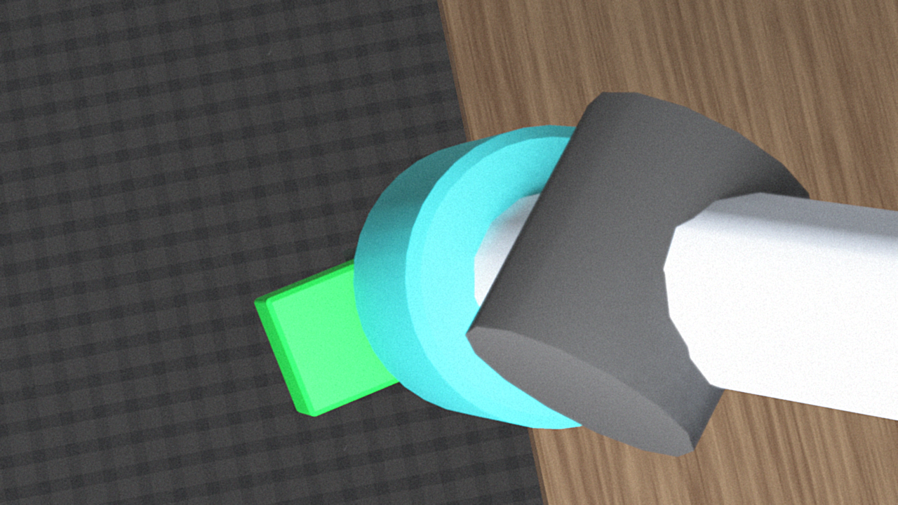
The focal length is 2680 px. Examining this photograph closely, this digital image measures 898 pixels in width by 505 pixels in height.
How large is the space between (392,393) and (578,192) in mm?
1219

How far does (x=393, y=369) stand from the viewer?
68.8 centimetres

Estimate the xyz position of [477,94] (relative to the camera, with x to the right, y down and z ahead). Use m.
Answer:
(0.011, -0.062, 1.050)

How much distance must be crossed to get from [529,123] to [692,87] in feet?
0.216

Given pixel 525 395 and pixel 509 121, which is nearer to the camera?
pixel 525 395

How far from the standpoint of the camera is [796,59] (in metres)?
1.053

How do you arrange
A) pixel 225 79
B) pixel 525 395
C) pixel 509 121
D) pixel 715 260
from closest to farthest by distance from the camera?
pixel 715 260 → pixel 525 395 → pixel 509 121 → pixel 225 79

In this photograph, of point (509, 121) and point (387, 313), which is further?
point (509, 121)

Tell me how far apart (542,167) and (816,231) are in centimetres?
11.8

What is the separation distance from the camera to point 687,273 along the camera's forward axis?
53.3cm

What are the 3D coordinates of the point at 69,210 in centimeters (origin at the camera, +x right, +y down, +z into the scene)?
(-25.5, -2.8, 179.7)

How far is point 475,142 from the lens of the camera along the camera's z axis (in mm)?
654

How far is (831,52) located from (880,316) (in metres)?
0.557

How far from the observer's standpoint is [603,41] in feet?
3.464

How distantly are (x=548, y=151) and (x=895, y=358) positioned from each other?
144mm

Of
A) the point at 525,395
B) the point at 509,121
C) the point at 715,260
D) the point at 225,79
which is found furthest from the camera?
the point at 225,79

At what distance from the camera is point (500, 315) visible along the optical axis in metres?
0.543

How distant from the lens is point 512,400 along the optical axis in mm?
628

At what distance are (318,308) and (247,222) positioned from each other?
1.102 m

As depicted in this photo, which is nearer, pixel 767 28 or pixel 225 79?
pixel 767 28

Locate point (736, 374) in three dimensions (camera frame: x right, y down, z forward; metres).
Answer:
(0.057, 0.024, 0.535)

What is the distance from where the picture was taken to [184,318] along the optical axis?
1.775 m

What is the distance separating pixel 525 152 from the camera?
0.630m
